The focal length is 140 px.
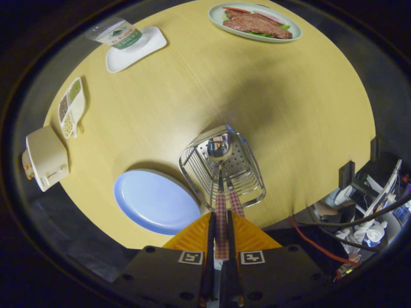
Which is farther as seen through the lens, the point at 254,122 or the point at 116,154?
the point at 116,154

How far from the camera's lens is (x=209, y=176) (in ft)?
0.865

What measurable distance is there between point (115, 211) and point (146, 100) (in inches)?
14.64

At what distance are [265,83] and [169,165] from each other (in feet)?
0.809

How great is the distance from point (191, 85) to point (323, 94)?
0.271 m

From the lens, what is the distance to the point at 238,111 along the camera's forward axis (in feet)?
0.733

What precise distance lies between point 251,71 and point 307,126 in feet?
0.533

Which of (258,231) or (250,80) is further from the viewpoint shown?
(250,80)

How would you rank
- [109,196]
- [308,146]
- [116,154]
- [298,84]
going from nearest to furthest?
[298,84] < [308,146] < [116,154] < [109,196]

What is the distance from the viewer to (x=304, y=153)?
238mm

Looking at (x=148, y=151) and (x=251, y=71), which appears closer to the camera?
(x=251, y=71)

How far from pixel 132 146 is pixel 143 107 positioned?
9.1 centimetres

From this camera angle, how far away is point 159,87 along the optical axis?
0.716 ft

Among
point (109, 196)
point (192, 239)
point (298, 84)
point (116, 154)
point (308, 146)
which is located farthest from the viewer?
point (109, 196)

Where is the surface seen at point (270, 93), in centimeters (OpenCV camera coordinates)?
(10.9, -12.5, 20.6)

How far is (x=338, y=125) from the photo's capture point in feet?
0.678

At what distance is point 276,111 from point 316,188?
0.241 metres

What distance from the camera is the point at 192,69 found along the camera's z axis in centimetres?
20.4

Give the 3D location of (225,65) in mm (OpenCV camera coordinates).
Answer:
(27, -180, 197)

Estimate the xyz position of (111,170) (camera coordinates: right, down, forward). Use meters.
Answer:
(-0.230, 0.041, 0.282)

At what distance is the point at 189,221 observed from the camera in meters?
0.296

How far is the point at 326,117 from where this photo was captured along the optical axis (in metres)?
0.207

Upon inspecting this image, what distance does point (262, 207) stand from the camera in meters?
0.286
